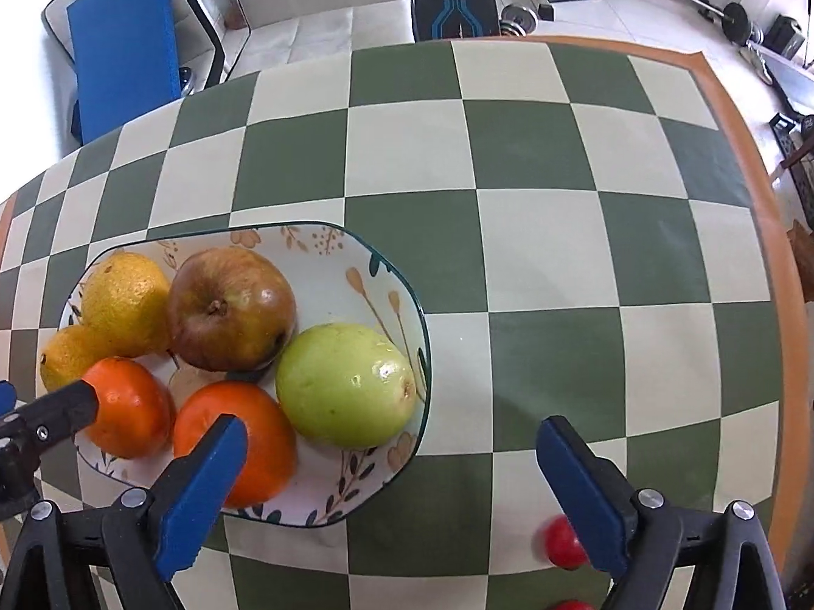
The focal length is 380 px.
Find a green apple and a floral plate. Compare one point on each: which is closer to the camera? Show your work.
Green apple: pixel (348, 383), depth ≈ 14.1 cm
Floral plate: pixel (375, 278), depth ≈ 18.4 cm
Depths: 14.1 < 18.4
Closer: green apple
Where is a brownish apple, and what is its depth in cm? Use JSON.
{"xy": [231, 318], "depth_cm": 14.8}
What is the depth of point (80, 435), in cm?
19.0
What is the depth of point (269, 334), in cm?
15.8
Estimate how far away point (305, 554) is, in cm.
18.3
